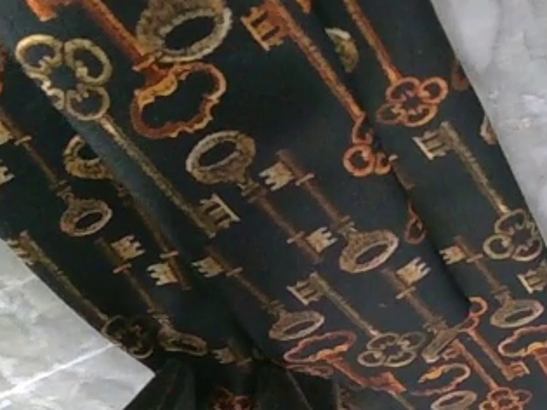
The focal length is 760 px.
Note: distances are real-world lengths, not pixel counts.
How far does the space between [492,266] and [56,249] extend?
0.238ft

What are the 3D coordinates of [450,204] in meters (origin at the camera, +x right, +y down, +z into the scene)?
(0.028, 0.000, 0.120)

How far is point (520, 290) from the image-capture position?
0.440ft

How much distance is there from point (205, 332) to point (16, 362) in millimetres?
39

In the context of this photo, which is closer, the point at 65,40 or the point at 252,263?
the point at 65,40

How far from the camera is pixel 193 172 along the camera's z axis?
10.9 centimetres

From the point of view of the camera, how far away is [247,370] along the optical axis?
14.1 cm

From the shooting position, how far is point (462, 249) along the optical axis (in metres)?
0.126

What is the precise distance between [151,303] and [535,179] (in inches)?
2.61

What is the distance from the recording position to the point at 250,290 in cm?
12.5

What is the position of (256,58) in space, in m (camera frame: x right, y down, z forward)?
(-0.002, -0.018, 0.098)

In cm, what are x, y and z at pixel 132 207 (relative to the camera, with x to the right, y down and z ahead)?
(-2.1, 0.1, 11.3)

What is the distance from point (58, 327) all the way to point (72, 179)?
0.039 metres

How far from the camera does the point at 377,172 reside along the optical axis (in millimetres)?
113

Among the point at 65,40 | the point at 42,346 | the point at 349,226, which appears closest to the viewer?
the point at 65,40

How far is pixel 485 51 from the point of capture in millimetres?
106

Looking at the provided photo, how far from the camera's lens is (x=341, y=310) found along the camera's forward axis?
13.0 centimetres

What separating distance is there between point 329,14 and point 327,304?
2.05 inches

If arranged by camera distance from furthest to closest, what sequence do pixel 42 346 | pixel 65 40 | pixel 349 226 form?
pixel 42 346, pixel 349 226, pixel 65 40

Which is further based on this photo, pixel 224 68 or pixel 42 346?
pixel 42 346

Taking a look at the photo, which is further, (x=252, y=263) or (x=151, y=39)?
(x=252, y=263)

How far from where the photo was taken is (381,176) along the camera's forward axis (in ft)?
0.373
